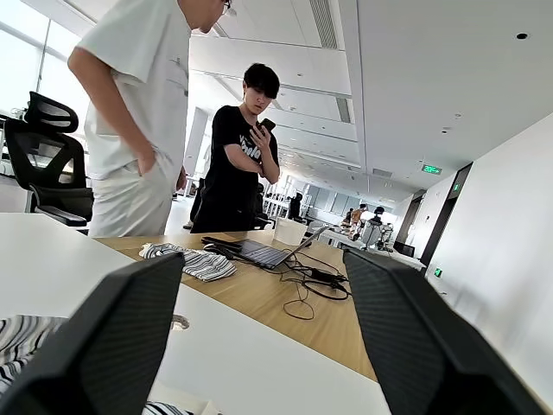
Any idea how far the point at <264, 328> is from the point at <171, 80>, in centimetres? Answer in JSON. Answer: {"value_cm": 81.1}
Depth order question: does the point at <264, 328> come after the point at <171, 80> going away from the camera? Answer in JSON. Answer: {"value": false}
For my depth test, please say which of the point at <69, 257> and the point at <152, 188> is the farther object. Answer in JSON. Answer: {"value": "point at <152, 188>"}
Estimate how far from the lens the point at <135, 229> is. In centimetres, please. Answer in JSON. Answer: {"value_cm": 86.8}
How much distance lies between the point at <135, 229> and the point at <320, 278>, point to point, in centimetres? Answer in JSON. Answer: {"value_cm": 63.8}
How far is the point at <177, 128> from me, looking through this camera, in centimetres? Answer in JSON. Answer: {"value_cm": 90.9}
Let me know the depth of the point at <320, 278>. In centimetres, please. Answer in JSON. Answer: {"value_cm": 89.4}
